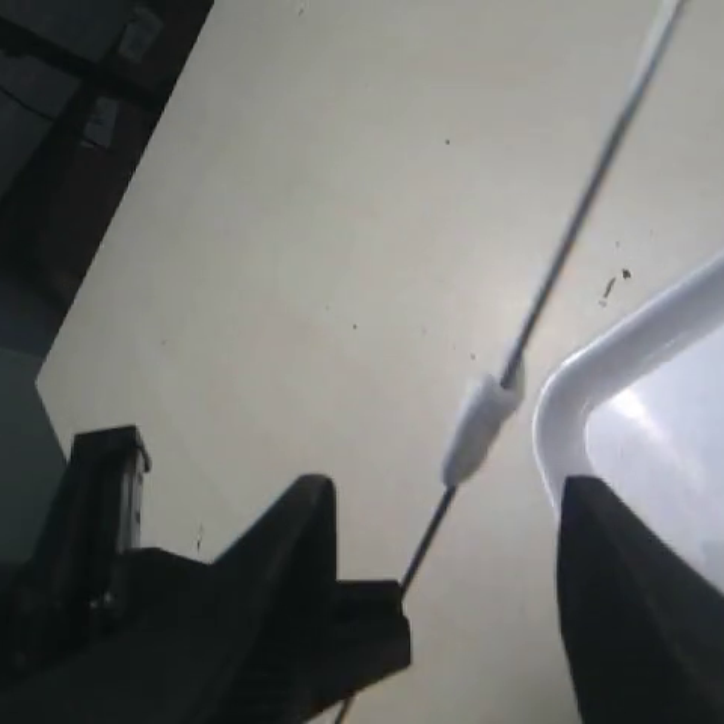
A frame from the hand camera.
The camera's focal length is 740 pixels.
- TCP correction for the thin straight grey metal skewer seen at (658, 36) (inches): right: 3.4, then up: 3.1
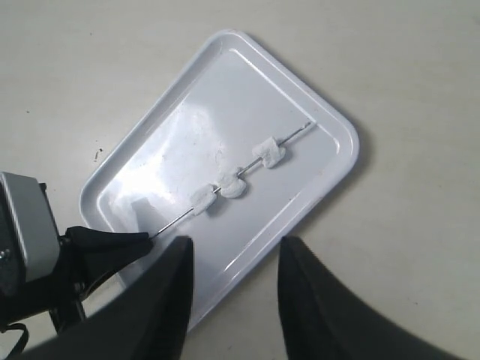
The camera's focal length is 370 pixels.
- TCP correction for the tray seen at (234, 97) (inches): left: 0.0, then up: 0.3
